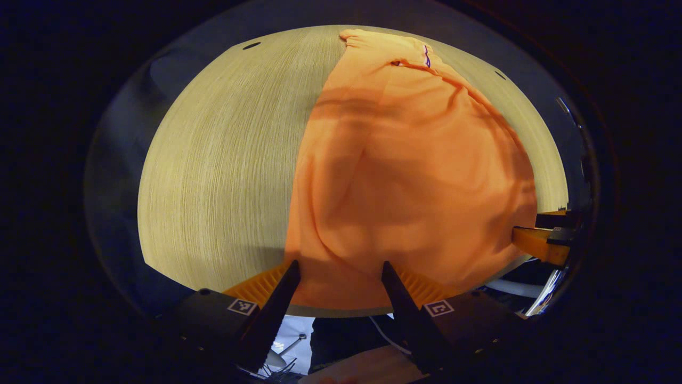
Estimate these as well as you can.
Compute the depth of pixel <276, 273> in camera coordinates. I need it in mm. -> About 122 mm.
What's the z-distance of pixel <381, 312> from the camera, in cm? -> About 14.9 cm.
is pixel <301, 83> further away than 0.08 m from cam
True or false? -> True.
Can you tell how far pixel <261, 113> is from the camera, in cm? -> About 18.4 cm.
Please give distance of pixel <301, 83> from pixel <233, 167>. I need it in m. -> About 0.168 m.
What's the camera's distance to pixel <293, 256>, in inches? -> About 6.2 in.
